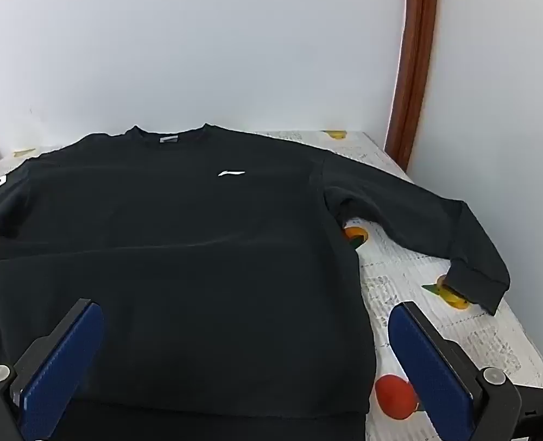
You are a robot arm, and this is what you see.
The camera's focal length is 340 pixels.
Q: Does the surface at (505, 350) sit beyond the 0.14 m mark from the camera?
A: yes
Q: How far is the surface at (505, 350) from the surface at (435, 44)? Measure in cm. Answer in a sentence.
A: Measured point to point, the surface at (505, 350) and the surface at (435, 44) are 62.6 cm apart.
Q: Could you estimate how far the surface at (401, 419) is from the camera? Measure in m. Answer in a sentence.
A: The z-distance from the camera to the surface at (401, 419) is 0.264 m.
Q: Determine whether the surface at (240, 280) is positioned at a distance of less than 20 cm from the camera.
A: no
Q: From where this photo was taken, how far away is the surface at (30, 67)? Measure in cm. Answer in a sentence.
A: Looking through the camera, the surface at (30, 67) is about 51.9 cm away.
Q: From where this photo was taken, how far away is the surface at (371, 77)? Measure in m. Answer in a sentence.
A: In camera coordinates, the surface at (371, 77) has a depth of 0.709 m.
